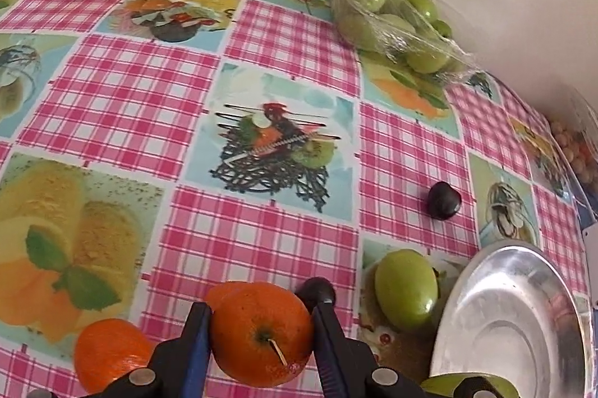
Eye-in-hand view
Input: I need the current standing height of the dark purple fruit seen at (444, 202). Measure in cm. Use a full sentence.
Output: As it sits, the dark purple fruit seen at (444, 202) is 2.2 centimeters tall.
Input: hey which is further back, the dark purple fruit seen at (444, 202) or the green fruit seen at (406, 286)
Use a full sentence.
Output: Depth comparison of the dark purple fruit seen at (444, 202) and the green fruit seen at (406, 286): the farther is the dark purple fruit.
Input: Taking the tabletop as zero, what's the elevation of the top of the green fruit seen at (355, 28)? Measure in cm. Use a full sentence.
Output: The top of the green fruit seen at (355, 28) is 3.8 centimeters above the tabletop.
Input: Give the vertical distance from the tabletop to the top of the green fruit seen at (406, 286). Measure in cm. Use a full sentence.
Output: Measured up from the tabletop, the highest point of the green fruit seen at (406, 286) is at 3.4 centimeters.
